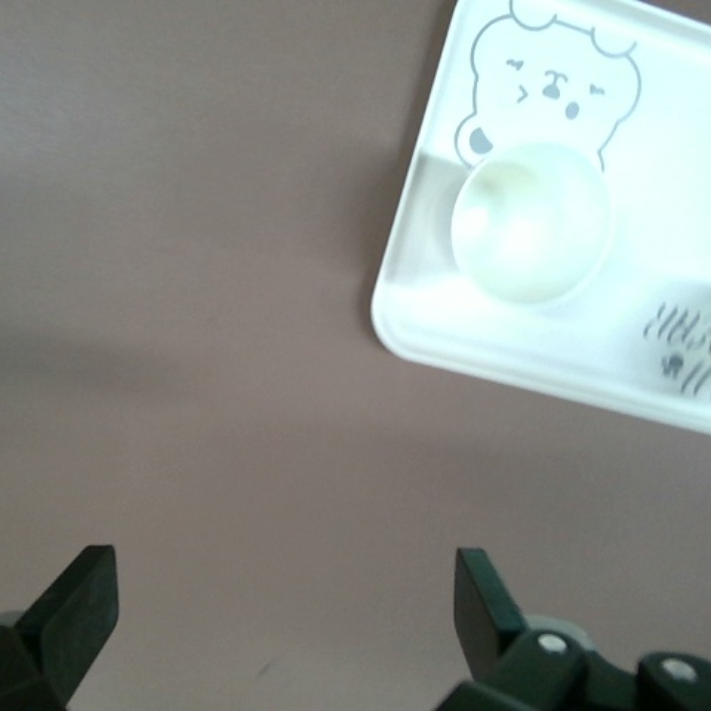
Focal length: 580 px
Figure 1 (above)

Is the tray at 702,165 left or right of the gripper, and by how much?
23.9 cm right
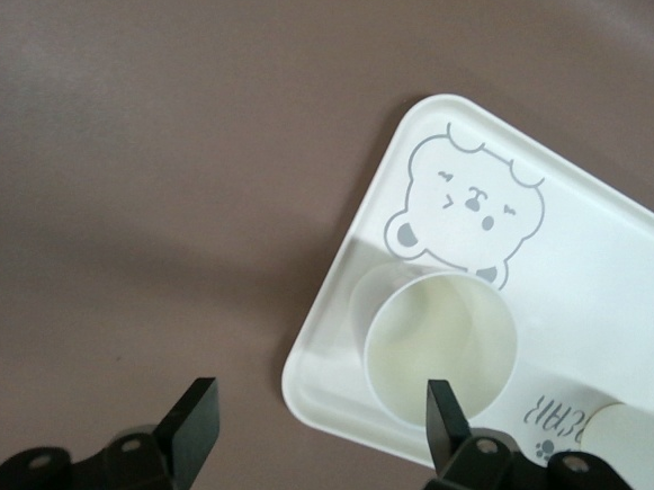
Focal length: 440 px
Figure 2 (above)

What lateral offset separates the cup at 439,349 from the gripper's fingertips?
6.4 cm right
